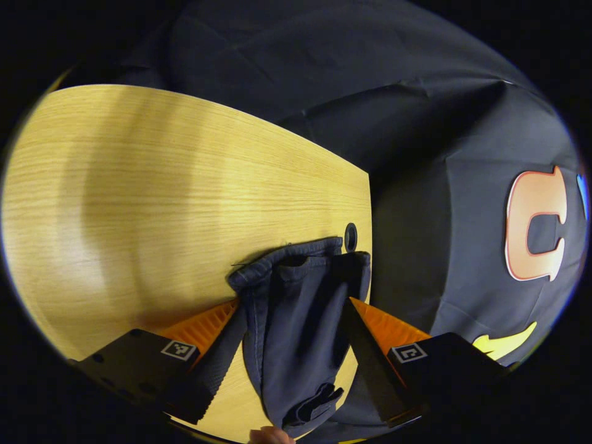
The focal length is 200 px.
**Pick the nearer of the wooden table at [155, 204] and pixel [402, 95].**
the wooden table at [155, 204]

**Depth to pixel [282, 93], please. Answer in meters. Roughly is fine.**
about 0.45 m

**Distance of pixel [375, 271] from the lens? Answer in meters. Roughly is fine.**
about 0.43 m

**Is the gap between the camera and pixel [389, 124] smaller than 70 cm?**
yes

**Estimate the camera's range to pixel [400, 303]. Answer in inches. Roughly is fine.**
about 15 in

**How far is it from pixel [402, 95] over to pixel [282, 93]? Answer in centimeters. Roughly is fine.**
about 32 cm

